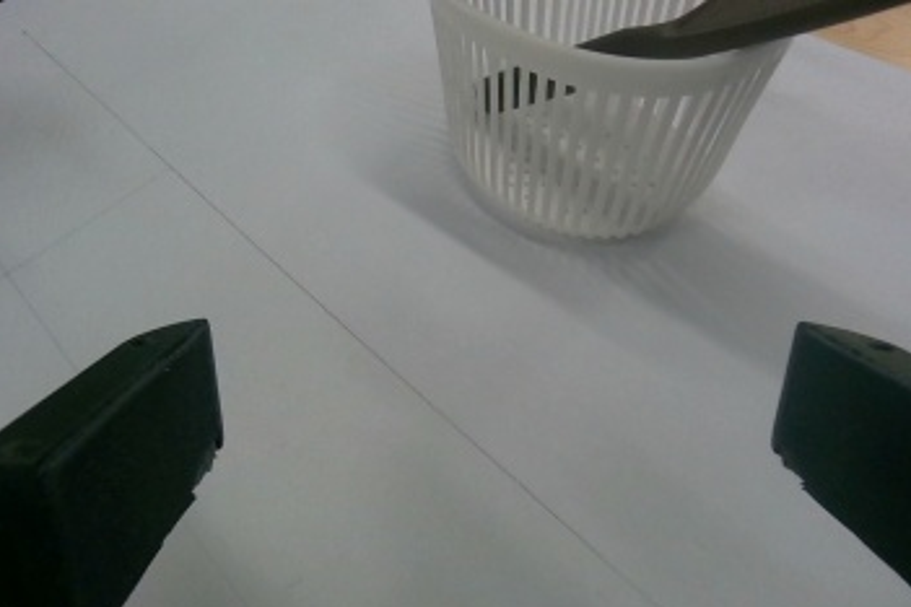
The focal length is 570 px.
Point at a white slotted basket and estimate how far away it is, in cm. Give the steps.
Position in the image: (595, 159)
Edges: (447, 119), (743, 119)
Size in pixels = 743 - 447 = 296 px
Physical size ≈ 11.5 cm
Distance from the camera = focal length × physical size / size in pixels = 570 × 11.5 / 296 = 22.1 cm
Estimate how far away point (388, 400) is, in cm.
21.9
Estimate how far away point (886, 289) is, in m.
0.23
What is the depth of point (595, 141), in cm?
19.7
